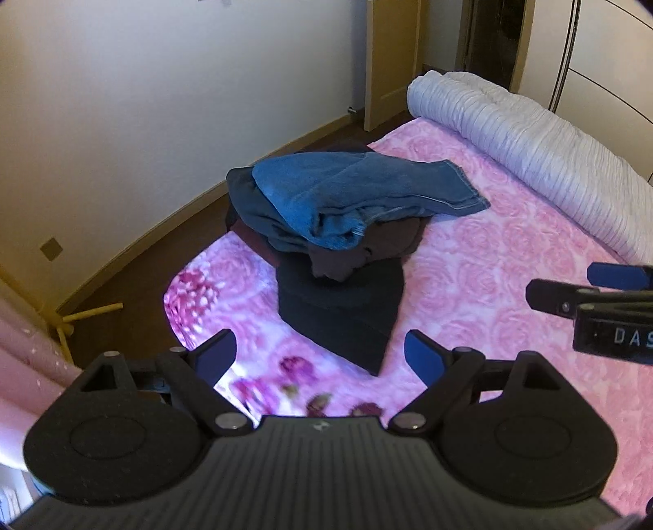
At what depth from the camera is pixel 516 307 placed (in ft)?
1.40

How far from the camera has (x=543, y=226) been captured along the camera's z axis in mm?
522

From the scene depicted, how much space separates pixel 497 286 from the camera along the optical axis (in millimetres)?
448

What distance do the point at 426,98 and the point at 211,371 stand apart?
0.85 metres

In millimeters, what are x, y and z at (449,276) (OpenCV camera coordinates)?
(194, 7, 461)

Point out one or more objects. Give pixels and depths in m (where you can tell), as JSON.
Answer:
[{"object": "black garment", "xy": [343, 314]}, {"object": "bed", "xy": [510, 253], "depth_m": 0.484}]

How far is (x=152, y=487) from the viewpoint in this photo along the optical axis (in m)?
0.04

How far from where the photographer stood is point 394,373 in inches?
14.96

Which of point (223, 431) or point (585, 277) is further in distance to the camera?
point (585, 277)

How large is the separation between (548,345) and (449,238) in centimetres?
25.5

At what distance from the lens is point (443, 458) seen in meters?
0.05

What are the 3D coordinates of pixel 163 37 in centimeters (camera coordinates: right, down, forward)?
(-52.8, -75.2, 64.2)

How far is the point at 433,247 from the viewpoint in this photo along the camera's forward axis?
0.49 meters

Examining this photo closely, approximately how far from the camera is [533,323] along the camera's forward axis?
408mm

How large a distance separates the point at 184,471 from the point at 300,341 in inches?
14.81

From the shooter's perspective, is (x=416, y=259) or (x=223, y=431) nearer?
(x=223, y=431)

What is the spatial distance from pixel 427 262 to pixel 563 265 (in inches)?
12.05

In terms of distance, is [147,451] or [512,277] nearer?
[147,451]
